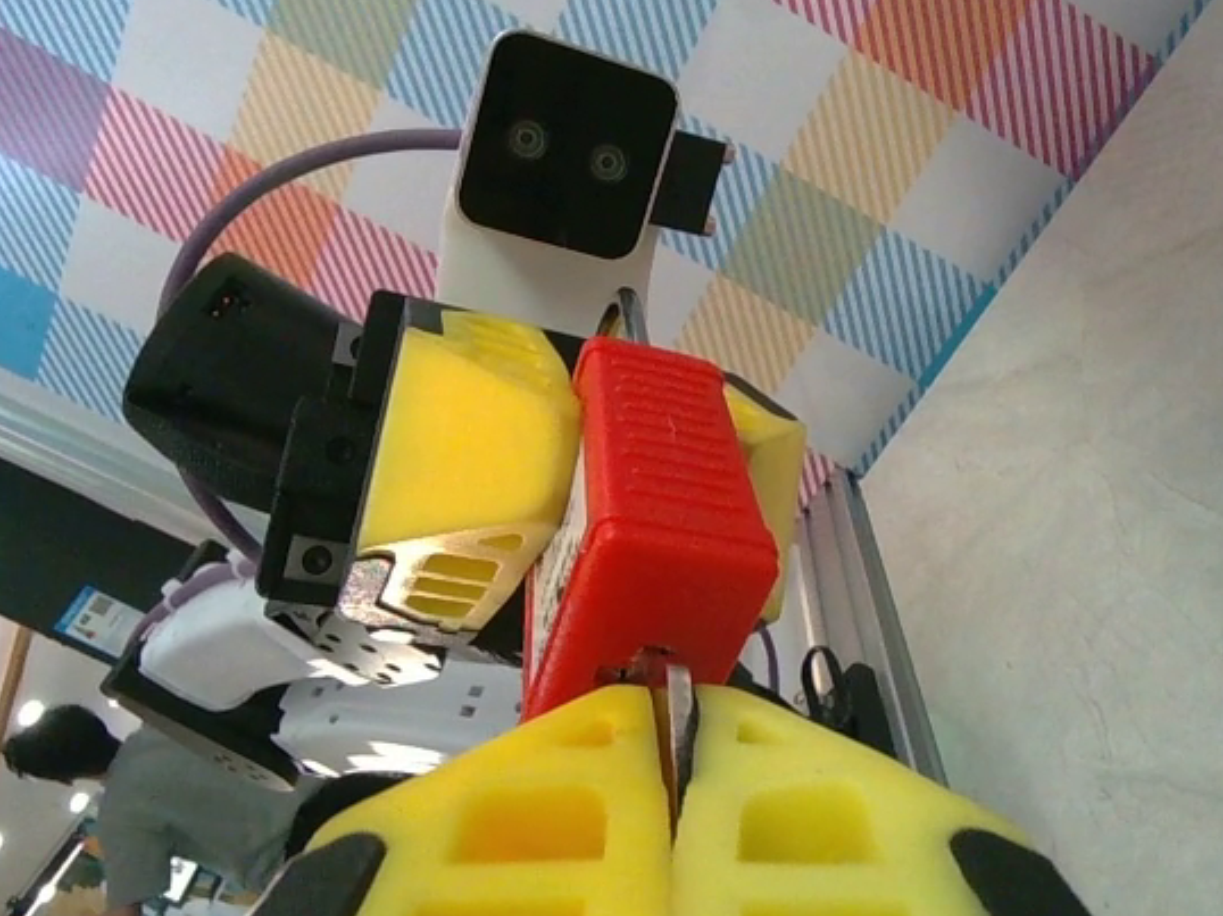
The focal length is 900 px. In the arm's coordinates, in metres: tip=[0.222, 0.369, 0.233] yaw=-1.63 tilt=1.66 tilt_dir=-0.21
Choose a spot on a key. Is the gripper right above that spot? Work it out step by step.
Key: at (676, 698)
Where the gripper would land: right of the image
Offset right in the image ≈ 0.007 m (as if seen from straight overhead; perspective puts the point's pixel left of the landing spot)
Offset up in the image ≈ -0.006 m
Image right, in the arm's axes = (cos(yaw), sin(yaw)) = (cos(-1.63), sin(-1.63)) = (-0.059, -0.998)
Image up, in the arm's axes = (-sin(yaw), cos(yaw)) = (0.998, -0.059)
Move = offset right × image right + offset up × image up = 0.007 × (-0.059, -0.998) + (-0.006) × (0.998, -0.059) = (-0.006, -0.007) m
Target = tip + move = (0.222, 0.369) + (-0.006, -0.007) = (0.216, 0.362) m
Distance to move = √((-0.006)² + (-0.007)²) = 0.009 m
Lined up (within 0.02 m)? 0.009 < 0.02, so yes
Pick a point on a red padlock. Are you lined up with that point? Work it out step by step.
Red padlock: at (658, 510)
Where the gripper would land: right of the image
Offset right in the image ≈ 0.019 m (as if seen from straight overhead; perspective puts the point's pixel left of the landing spot)
Offset up in the image ≈ 0.007 m
Image right, in the arm's axes = (cos(yaw), sin(yaw)) = (cos(-1.63), sin(-1.63)) = (-0.059, -0.998)
Image up, in the arm's axes = (-sin(yaw), cos(yaw)) = (0.998, -0.059)
Move = offset right × image right + offset up × image up = 0.019 × (-0.059, -0.998) + 0.007 × (0.998, -0.059) = (0.006, -0.019) m
Target = tip + move = (0.222, 0.369) + (0.006, -0.019) = (0.228, 0.350) m
Distance to move = √(0.006² + (-0.019)²) = 0.01992 m
Lined up (within 0.02 m)? 0.01992 < 0.02, so yes
